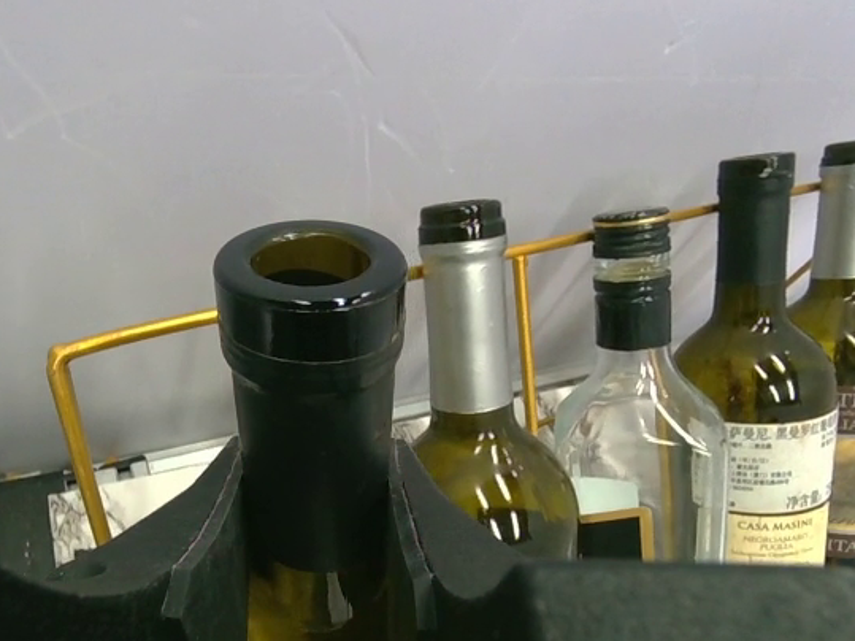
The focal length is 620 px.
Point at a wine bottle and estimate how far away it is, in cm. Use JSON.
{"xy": [638, 432], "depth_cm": 24.8}
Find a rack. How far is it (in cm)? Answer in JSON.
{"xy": [64, 353], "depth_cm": 16.8}
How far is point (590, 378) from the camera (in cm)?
26.3
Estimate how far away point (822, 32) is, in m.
0.318
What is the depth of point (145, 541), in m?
0.086
